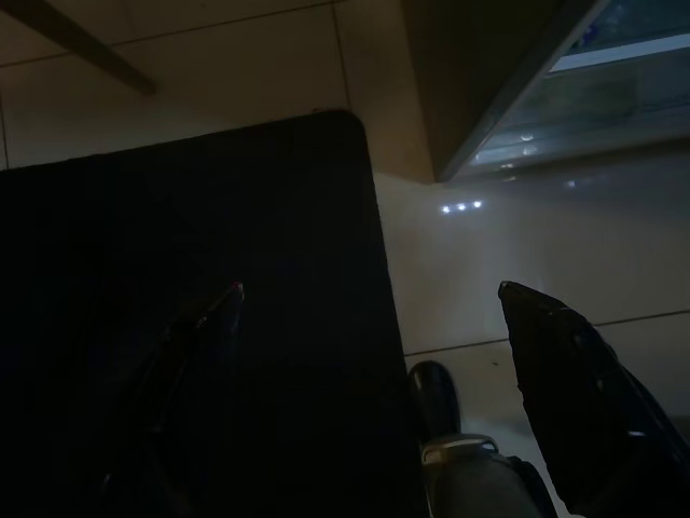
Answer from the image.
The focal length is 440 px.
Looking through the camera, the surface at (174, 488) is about 7.0 centimetres away.
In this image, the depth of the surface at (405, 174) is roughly 65.8 centimetres.
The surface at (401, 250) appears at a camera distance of 64.5 centimetres.
